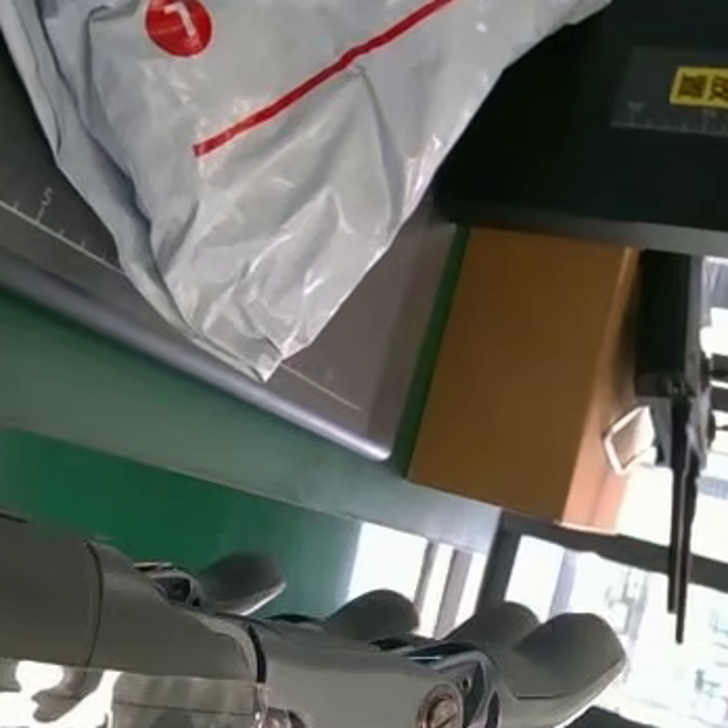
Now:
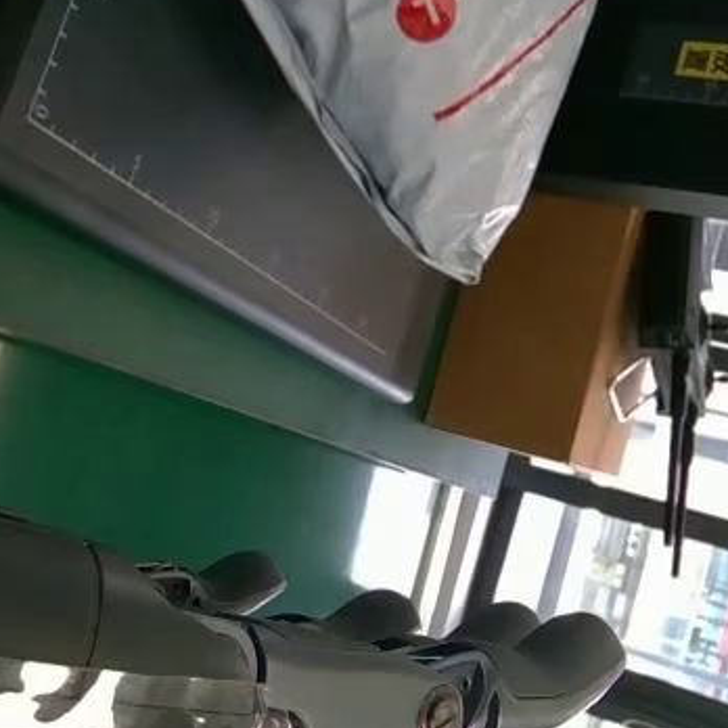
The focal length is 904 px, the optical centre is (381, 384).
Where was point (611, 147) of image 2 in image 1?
[600, 182]
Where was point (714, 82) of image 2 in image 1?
[712, 110]
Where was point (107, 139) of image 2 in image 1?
[8, 172]
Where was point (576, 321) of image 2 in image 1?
[567, 368]
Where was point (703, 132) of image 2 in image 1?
[702, 164]
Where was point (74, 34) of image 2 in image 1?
out of view
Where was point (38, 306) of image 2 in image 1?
out of view
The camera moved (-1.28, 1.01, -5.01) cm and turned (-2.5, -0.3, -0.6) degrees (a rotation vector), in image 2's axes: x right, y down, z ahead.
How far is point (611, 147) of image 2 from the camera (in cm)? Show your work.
Same point in image 1: (600, 182)
Lens distortion: small
Corrected for the turn = (600, 182) rotated by (2.5, 0.3, 0.6) degrees = (610, 142)
Disparity in y = 142 - 147 = -5 px, too small to triangulate
Estimated depth ≈ 53.6 cm
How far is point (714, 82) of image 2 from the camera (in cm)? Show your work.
Same point in image 1: (712, 110)
Lens distortion: small
Corrected for the turn = (712, 110) rotated by (2.5, 0.3, 0.6) degrees = (725, 69)
Disparity in y = 69 - 82 = -13 px
Pixels from centre = 69 - 384 = -315 px
Depth = (focal length * move down - pixels from centre * move ahead) / disparity = (904 * 1.01 - (-315) * (-5.01)) / (-13) = (913.04 - 1578.15) / (-13) = -665.11 / (-13) = 51.2 cm
